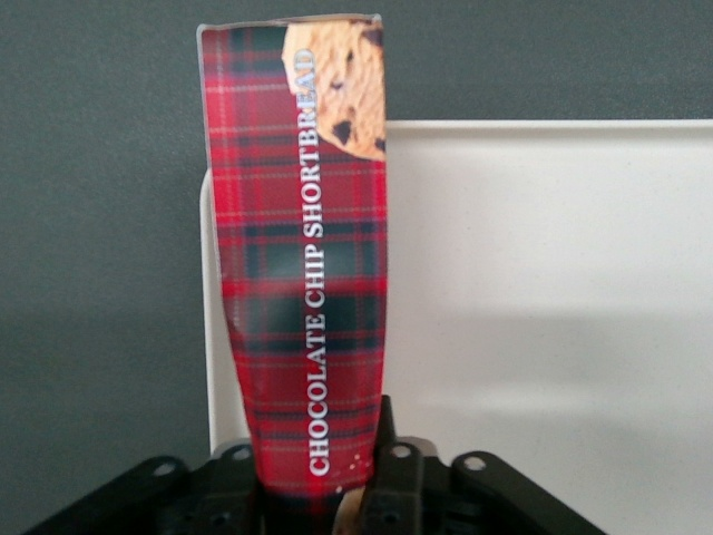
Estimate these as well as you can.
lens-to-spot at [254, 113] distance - 94 millimetres
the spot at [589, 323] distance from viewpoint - 193 millimetres
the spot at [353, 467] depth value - 106 millimetres
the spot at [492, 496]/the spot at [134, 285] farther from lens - the spot at [134, 285]
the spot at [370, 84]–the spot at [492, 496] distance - 94 millimetres
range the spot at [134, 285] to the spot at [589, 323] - 207 millimetres
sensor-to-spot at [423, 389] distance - 197 millimetres
